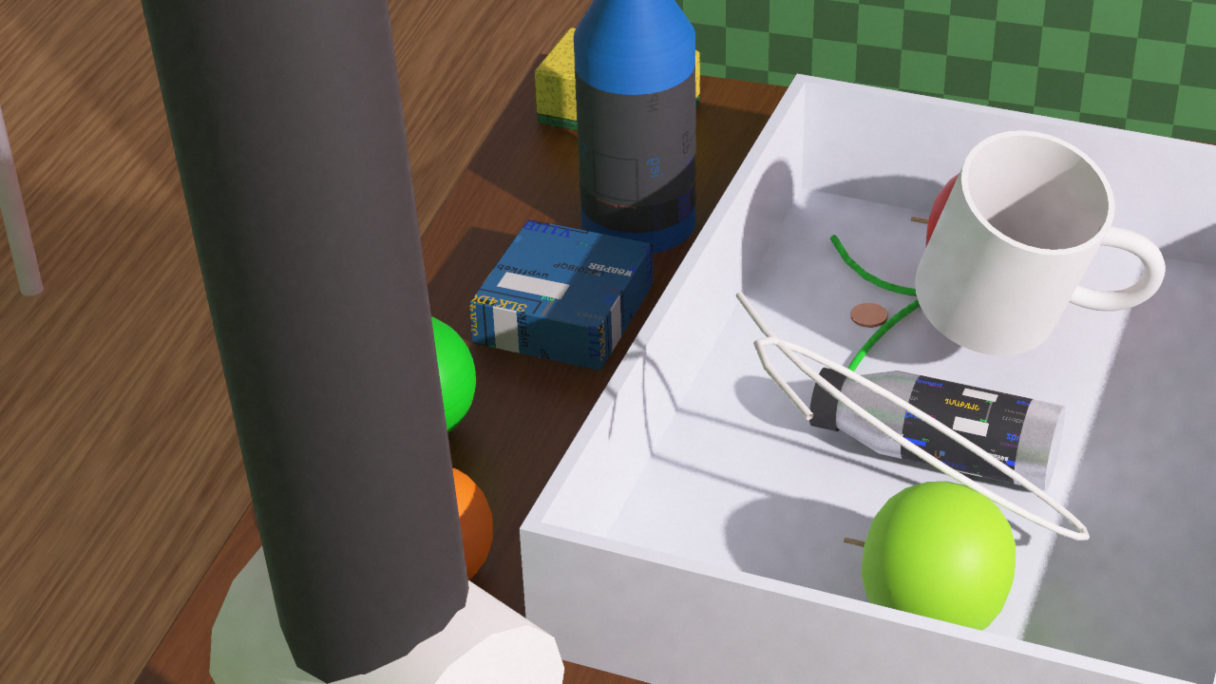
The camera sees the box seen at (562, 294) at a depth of 1.144 meters.
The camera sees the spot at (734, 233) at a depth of 1.142 meters.
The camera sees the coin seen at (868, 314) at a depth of 1.162 meters.
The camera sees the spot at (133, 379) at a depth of 2.601 meters.
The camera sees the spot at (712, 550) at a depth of 1.024 meters.
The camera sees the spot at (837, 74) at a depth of 1.629 meters.
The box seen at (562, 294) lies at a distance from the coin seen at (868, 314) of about 0.165 meters.
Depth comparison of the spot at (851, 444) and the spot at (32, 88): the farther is the spot at (32, 88).
